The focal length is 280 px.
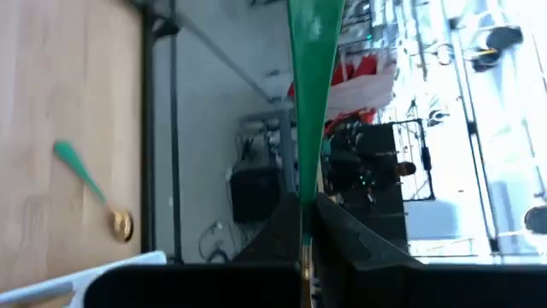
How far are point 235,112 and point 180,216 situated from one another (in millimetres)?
1410

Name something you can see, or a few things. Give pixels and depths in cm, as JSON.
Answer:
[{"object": "spoon", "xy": [85, 181], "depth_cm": 42.2}, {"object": "handle", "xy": [315, 51], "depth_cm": 9.6}]

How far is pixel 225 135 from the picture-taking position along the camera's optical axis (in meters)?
2.681

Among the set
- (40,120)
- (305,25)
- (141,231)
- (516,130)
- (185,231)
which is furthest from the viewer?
(516,130)

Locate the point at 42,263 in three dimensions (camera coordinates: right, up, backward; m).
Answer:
(-0.303, -0.140, -0.355)

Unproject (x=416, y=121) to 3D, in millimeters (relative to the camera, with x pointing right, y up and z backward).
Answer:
(1812, 443, -3491)

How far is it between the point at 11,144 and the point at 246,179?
7.529 feet

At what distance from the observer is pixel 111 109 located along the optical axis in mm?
482

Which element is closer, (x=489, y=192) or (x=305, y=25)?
(x=305, y=25)

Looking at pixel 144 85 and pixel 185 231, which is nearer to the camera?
pixel 144 85

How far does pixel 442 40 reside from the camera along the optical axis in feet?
11.907

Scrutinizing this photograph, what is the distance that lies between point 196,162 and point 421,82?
312.6 cm

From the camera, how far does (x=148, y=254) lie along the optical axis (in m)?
0.484

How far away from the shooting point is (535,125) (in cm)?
317.0

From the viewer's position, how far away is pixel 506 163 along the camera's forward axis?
322.6 cm

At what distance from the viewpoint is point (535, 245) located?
121.44 inches

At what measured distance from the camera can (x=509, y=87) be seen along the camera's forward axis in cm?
329.1

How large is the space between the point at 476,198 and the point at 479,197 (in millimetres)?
35
